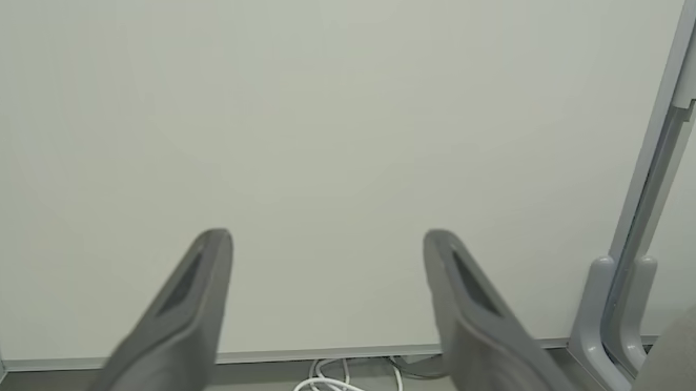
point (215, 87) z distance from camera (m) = 0.647
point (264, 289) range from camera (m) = 0.771
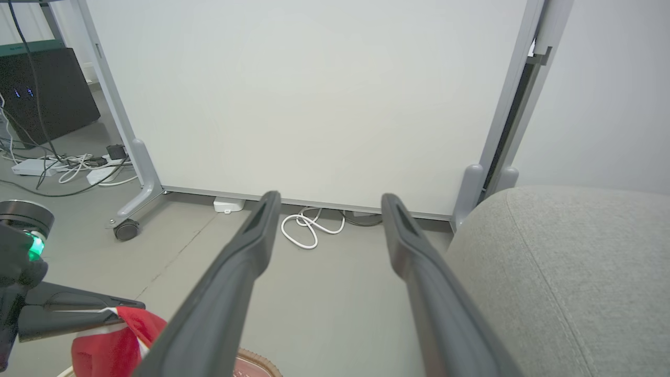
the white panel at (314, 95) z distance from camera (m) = 0.602
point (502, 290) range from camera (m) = 0.260
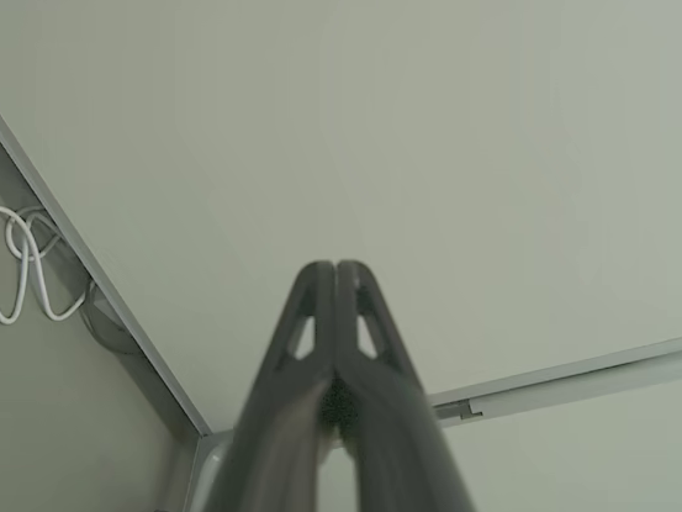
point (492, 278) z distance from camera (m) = 0.818
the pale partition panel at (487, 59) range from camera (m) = 0.661
